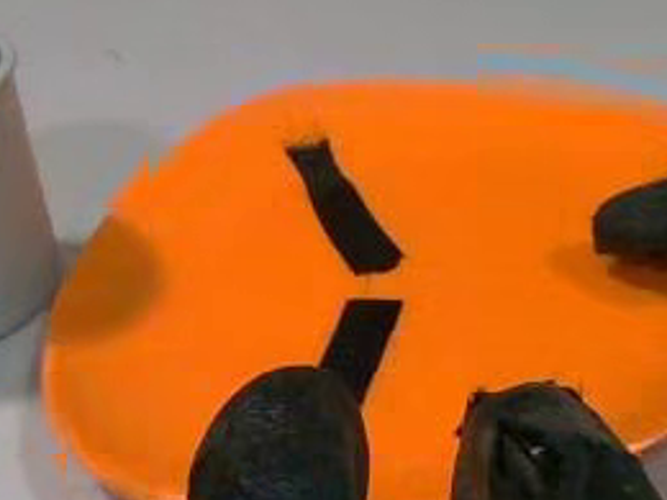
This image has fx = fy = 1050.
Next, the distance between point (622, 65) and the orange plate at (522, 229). 157 mm
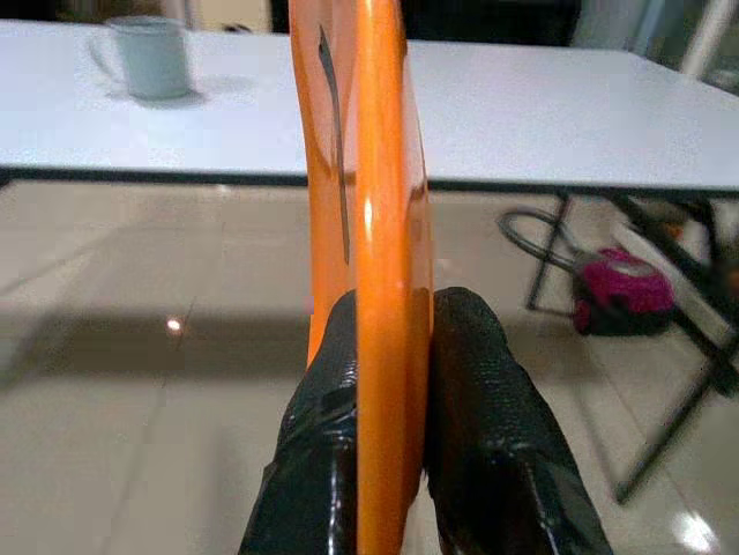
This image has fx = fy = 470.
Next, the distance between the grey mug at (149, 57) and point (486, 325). 576 mm
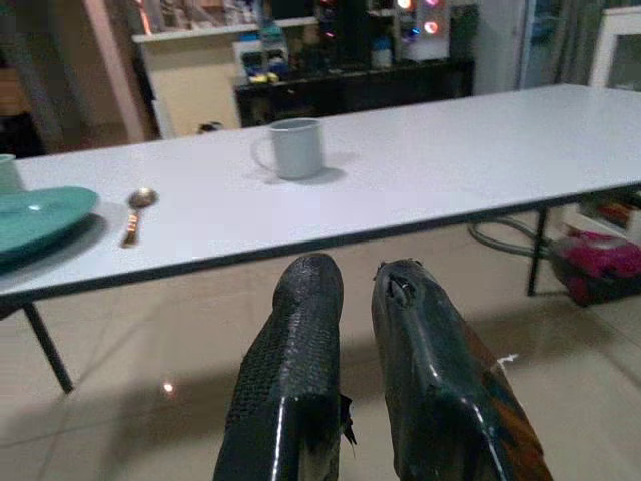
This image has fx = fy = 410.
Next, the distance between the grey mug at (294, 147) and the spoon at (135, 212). 231 mm
